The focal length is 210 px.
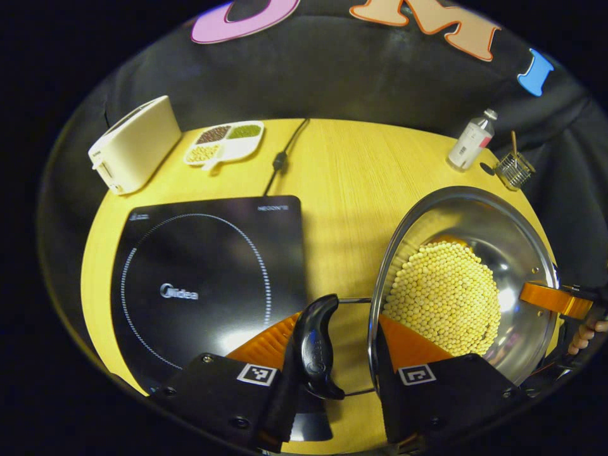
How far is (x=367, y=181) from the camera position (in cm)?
31.9

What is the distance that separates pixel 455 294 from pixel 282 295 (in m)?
0.181

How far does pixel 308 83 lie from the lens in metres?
0.345

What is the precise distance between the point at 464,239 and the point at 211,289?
0.944ft

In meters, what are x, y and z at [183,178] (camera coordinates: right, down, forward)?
(-0.240, -0.108, 0.335)

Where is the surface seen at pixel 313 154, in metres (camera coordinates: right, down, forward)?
(0.013, -0.157, 0.357)

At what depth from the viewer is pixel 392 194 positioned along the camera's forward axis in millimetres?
305

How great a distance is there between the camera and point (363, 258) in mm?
248

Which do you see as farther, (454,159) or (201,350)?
(454,159)

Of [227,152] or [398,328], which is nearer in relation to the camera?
[398,328]

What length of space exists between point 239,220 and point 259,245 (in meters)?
0.045

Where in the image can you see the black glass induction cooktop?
(206, 279)

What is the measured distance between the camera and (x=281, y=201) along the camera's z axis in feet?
0.791

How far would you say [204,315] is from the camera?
17.1cm

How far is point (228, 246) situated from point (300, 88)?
0.414 m

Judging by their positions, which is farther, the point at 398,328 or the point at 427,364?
the point at 398,328

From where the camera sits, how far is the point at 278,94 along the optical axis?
1.227 ft

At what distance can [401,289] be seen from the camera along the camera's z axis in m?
0.168
